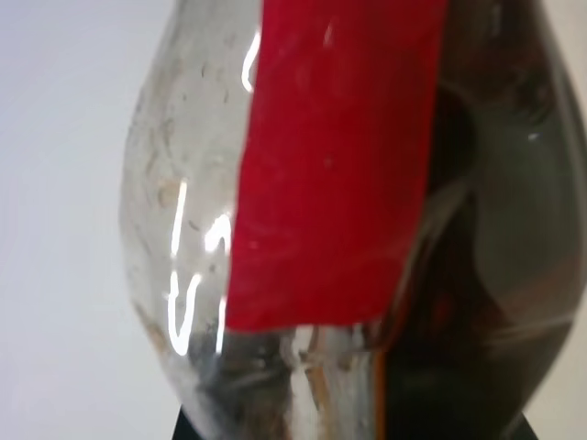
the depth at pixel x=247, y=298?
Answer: In camera coordinates, pixel x=247, y=298 has a depth of 113 mm.
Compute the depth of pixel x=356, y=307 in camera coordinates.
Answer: The camera sees pixel x=356, y=307 at a depth of 116 mm.
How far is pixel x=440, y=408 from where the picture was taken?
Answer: The z-distance from the camera to pixel x=440, y=408 is 66 mm.
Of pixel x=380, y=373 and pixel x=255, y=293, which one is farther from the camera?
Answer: Of pixel x=255, y=293 and pixel x=380, y=373, the one sitting further away is pixel x=255, y=293.
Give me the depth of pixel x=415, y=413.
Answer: The estimated depth of pixel x=415, y=413 from the camera is 64 mm.
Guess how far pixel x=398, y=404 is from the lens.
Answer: In this image, the depth of pixel x=398, y=404 is roughly 65 mm.
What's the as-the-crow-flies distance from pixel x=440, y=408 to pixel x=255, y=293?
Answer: From pixel x=440, y=408 to pixel x=255, y=293 it is 62 mm.
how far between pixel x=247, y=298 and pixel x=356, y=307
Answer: Taking depth into account, pixel x=247, y=298 and pixel x=356, y=307 are 35 mm apart.
